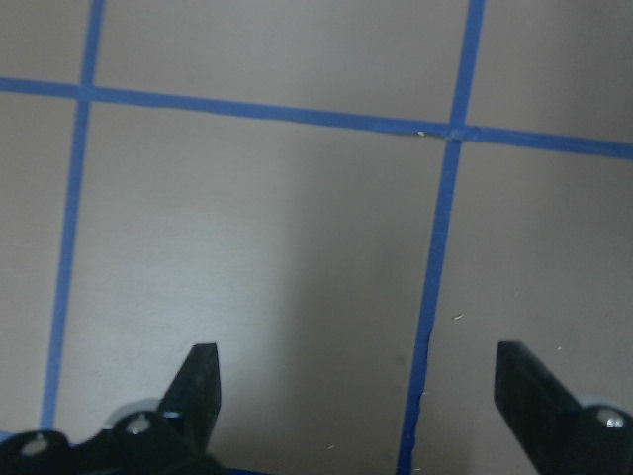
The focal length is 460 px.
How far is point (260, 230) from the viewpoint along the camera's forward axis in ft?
0.985

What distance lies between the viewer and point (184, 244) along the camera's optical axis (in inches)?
11.95

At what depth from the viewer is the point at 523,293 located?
0.951 ft

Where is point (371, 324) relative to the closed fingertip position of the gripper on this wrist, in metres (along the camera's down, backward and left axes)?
(0.018, -0.137, -0.019)

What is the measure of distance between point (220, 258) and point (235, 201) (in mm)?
39

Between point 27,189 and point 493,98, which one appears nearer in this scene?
point 493,98

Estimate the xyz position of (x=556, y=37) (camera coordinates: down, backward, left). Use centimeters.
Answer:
(-12.4, -28.6, -14.4)

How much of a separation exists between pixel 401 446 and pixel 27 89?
341mm

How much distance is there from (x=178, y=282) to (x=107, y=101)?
129mm

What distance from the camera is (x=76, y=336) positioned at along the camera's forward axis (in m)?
0.309

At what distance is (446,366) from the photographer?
0.962 feet

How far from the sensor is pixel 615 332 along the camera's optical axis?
0.939 ft

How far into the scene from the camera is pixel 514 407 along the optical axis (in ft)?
0.425

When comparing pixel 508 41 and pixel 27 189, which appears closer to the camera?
pixel 508 41

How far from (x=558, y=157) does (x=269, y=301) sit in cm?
20.3

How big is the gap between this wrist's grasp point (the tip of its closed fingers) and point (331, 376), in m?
0.148

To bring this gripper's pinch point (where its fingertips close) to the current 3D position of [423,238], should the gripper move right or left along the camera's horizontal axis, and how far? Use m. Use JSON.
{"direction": "right", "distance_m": 0.051}

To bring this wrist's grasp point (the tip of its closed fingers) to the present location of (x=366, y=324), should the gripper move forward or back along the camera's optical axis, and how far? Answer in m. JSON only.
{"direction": "forward", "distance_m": 0.137}

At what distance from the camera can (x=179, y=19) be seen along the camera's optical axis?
30.2 centimetres

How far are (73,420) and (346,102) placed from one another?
10.95 inches

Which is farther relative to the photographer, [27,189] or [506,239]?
[27,189]

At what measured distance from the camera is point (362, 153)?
0.296 meters

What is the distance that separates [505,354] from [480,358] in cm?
16.8

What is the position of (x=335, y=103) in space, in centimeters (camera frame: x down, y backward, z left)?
(-8.5, -29.6, -0.7)

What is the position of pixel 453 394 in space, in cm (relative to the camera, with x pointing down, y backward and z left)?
(10.0, -29.3, -8.2)
